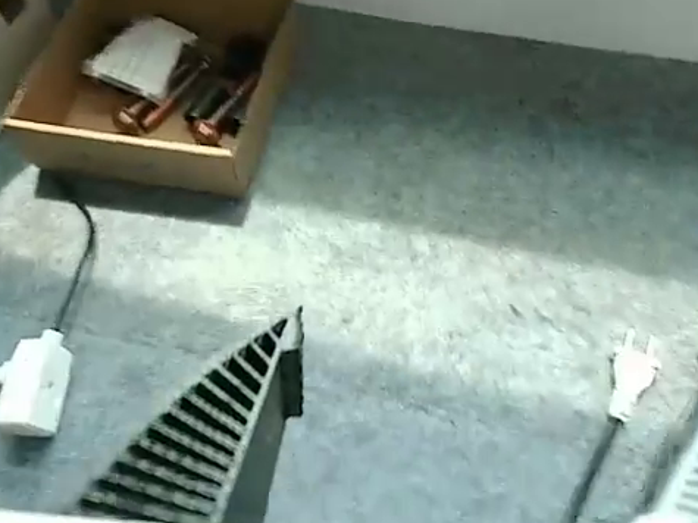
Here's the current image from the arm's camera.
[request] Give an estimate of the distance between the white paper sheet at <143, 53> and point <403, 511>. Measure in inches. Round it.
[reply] Approx. 13 in
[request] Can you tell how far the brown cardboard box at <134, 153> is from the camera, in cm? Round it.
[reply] Approx. 40 cm
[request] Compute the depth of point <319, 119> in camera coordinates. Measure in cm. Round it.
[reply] Approx. 46 cm
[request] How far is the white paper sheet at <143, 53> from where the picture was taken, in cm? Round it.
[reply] Approx. 45 cm
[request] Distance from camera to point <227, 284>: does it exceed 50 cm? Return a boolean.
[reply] False
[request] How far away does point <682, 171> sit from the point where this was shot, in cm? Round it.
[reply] Approx. 43 cm
